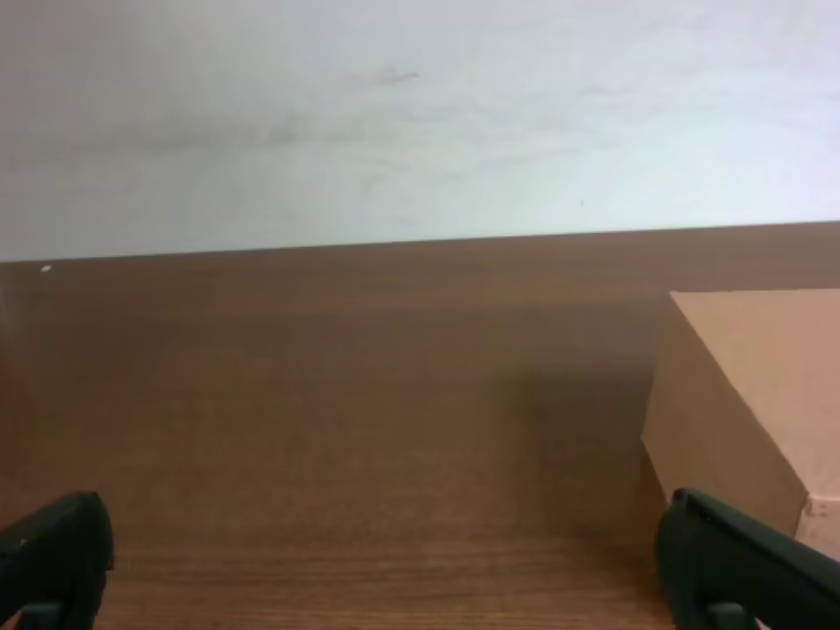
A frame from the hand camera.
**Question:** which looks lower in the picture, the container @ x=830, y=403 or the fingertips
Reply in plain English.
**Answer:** The fingertips are lower in the picture.

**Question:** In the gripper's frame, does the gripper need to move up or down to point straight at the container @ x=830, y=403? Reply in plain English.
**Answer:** To aim directly at the container @ x=830, y=403, the end effector must shift, in its own frame, down.

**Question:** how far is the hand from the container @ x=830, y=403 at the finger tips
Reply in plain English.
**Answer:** The container @ x=830, y=403 sits 199 mm from the gripper's fingertips.

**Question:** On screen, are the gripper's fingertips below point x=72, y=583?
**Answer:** No.

